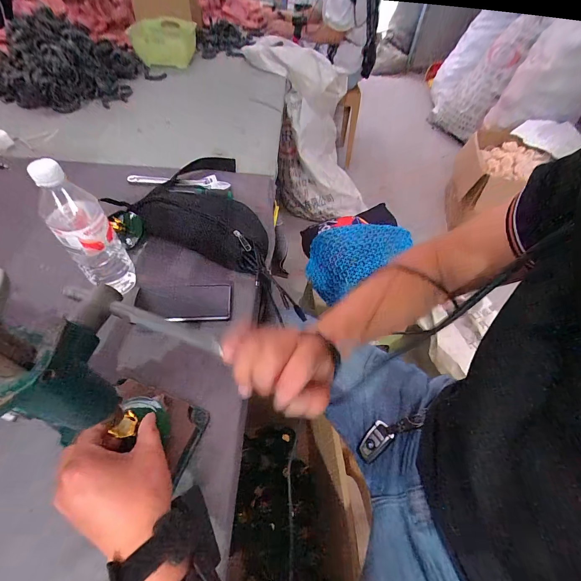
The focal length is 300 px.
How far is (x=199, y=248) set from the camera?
60.6 cm

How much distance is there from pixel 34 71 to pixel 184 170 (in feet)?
2.255

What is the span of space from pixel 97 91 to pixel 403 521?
1447mm

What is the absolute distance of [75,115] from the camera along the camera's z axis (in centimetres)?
94.8

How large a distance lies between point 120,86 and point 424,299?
49.63 inches

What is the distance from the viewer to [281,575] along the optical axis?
2.551ft

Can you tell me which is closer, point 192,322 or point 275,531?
point 192,322

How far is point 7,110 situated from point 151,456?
3.942ft

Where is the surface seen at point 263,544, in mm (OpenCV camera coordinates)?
(-76, 701, 819)

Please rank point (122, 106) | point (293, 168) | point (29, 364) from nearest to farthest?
point (29, 364) < point (122, 106) < point (293, 168)

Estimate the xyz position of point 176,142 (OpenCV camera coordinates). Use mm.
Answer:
(-415, -536, 1078)

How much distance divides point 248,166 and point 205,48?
1010 millimetres

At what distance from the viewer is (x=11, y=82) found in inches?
38.31

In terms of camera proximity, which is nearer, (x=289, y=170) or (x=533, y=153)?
(x=289, y=170)

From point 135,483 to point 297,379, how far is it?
17.3 centimetres

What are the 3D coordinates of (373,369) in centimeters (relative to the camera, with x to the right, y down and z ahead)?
(16.0, 15.4, 57.5)

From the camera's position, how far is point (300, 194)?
1495mm

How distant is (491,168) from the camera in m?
1.661

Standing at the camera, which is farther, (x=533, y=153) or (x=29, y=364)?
(x=533, y=153)

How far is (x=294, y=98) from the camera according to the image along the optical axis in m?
1.305

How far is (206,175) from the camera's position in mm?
752

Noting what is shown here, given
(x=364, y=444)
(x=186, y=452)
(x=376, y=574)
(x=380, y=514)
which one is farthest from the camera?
(x=364, y=444)

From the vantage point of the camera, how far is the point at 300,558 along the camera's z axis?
804 millimetres
